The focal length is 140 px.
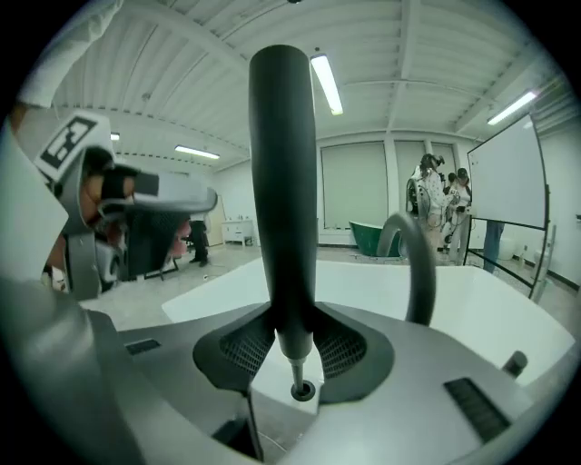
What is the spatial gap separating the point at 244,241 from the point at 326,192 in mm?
4028

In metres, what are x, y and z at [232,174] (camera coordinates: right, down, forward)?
(-2.816, -2.786, 6.036)

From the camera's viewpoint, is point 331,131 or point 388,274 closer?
point 388,274

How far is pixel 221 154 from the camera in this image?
5.138 meters

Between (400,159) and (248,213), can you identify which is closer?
(400,159)

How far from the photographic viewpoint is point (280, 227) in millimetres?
75

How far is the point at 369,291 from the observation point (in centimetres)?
69.8

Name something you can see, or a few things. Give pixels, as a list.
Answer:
- round black holder (301, 396)

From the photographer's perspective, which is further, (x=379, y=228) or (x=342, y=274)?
(x=379, y=228)

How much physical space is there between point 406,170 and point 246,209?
6.406 meters

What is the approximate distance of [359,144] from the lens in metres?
3.977

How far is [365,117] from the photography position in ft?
10.588

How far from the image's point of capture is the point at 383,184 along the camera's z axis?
392.9 cm

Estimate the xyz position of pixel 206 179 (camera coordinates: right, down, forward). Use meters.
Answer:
(-4.293, -2.699, 6.054)

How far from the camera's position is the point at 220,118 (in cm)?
310.4

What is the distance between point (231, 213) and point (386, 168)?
6.791m

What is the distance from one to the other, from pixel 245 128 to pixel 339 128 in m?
3.214

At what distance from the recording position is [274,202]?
71 millimetres
